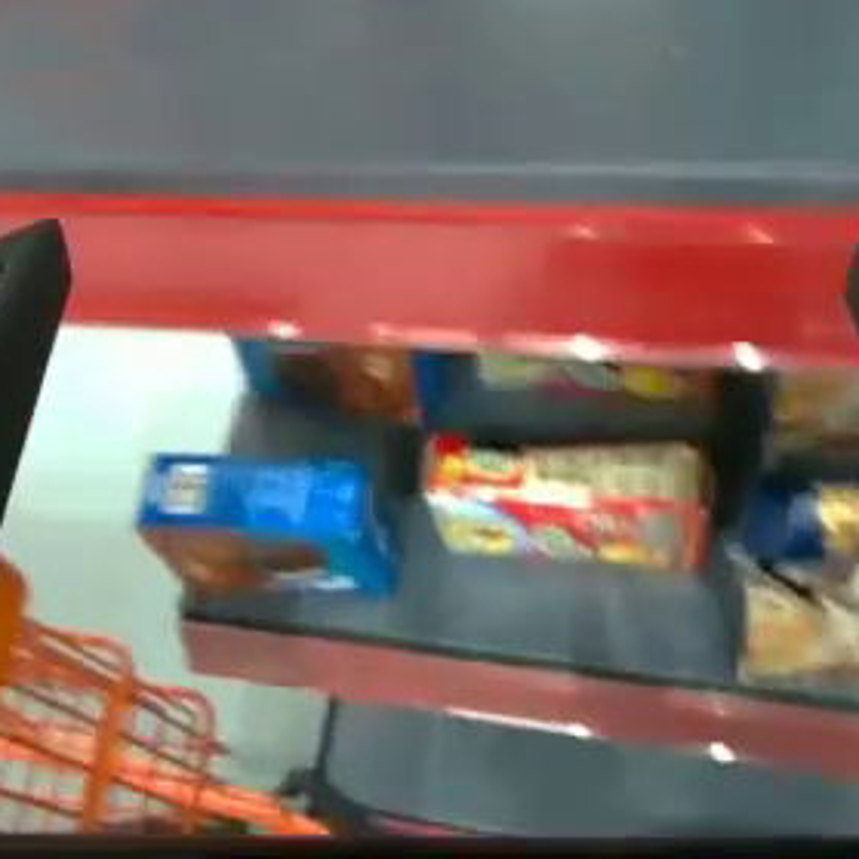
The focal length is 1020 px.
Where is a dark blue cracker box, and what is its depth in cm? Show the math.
Location: (260, 524)
Opposite edges: (140, 524), (383, 524)
Size in pixels = 383 − 140 = 243 px
Physical size ≈ 14.5 cm
Distance = focal length × physical size / size in pixels = 1020 × 14.5 / 243 = 60.9 cm
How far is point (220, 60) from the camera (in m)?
0.306
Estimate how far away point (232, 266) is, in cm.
28.7
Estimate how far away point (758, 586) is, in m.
0.473
